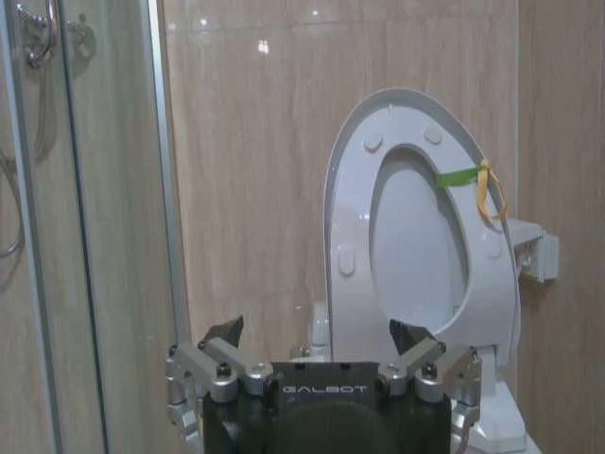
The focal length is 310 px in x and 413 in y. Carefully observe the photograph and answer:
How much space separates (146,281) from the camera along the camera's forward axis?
0.88 metres

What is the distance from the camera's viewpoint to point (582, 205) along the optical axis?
2.527ft

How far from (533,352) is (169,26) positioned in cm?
135.4

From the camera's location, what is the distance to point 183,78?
93.1cm

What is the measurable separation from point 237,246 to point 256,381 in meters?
0.83

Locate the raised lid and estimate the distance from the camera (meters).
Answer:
(416, 247), 0.673 meters

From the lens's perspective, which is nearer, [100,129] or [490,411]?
[490,411]

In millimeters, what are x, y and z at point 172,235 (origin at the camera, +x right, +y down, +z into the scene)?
(-401, 7, 920)

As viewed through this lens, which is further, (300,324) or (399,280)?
(300,324)

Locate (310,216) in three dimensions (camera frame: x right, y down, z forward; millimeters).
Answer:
(12, -38, 949)

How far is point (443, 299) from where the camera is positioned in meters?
0.68

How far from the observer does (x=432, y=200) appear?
675 millimetres

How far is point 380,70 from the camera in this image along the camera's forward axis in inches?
36.68

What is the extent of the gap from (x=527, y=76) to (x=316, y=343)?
86.4 cm

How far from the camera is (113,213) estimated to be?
0.85m

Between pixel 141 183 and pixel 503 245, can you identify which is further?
pixel 141 183

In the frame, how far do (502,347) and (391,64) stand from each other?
2.143 feet

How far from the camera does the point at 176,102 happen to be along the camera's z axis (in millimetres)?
927
